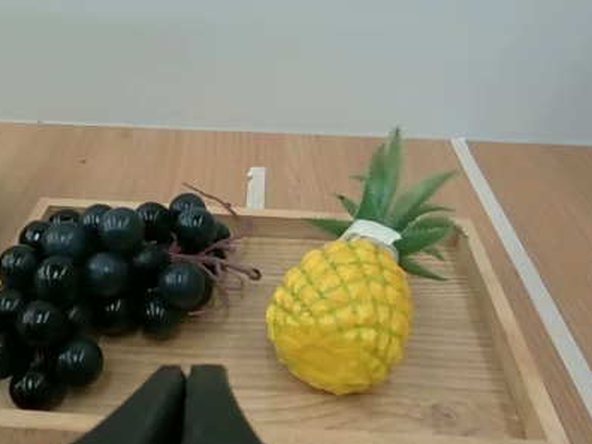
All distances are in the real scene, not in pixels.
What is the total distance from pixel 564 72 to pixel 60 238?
39.5 cm

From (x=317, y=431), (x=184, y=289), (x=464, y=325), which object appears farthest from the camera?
(x=464, y=325)

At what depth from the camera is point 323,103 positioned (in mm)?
472

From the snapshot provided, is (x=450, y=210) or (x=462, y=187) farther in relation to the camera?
(x=462, y=187)

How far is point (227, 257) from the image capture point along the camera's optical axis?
1.090 feet

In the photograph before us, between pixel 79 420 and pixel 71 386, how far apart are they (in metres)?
0.019

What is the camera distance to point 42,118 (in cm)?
47.3

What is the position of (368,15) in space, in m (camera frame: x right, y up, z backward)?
(0.053, 0.152, -0.432)

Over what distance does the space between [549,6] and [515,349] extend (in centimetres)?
28.5

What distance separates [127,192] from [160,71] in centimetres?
11.2

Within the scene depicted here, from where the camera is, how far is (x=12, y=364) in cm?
22.6

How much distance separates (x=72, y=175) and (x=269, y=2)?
19.2cm

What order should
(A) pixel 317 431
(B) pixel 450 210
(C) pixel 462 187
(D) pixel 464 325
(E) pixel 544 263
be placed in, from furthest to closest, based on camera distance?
(C) pixel 462 187
(B) pixel 450 210
(E) pixel 544 263
(D) pixel 464 325
(A) pixel 317 431

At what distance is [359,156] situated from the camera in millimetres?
462

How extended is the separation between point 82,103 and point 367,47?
0.232m

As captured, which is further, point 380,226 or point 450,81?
point 450,81

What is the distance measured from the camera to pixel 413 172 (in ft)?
1.455

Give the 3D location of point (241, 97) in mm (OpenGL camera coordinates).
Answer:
(-44, 100, -467)

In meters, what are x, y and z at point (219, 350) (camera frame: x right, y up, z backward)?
(-0.037, -0.062, -0.274)

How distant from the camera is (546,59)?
0.455 meters

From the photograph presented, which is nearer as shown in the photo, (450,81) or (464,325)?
(464,325)

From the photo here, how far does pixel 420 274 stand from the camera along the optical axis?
0.961 ft

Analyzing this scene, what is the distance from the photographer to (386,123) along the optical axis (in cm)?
48.3
